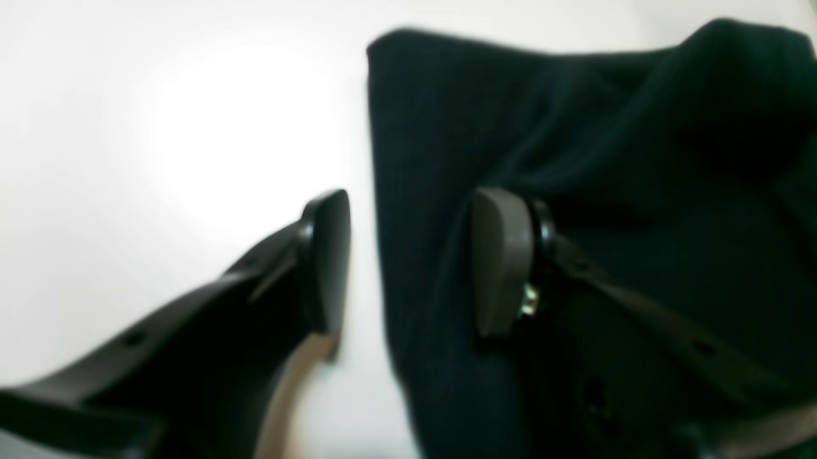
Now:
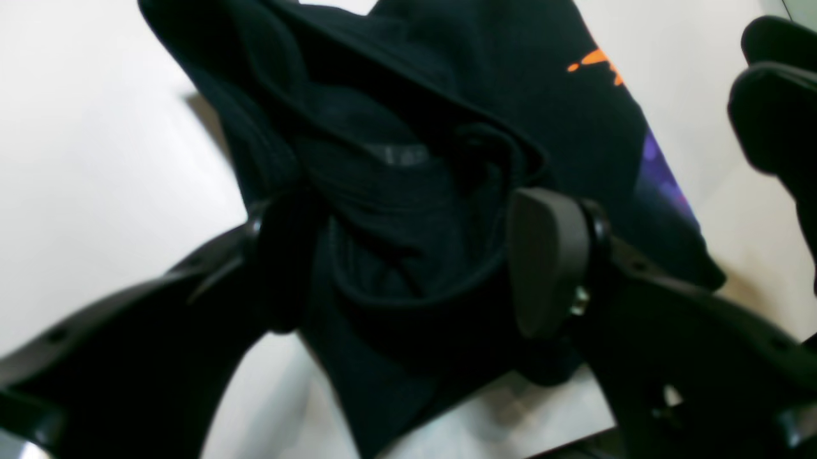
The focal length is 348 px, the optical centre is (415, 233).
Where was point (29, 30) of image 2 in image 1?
out of view
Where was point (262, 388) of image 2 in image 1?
out of view
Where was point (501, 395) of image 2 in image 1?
out of view
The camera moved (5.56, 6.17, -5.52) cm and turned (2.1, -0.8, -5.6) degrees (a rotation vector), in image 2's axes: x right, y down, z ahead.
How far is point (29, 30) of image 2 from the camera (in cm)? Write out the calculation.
In image 1: out of view, so can't triangulate
Estimated depth ≈ 15.9 cm
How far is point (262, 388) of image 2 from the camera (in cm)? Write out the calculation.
In image 1: out of view, so can't triangulate
Estimated depth ≈ 16.3 cm
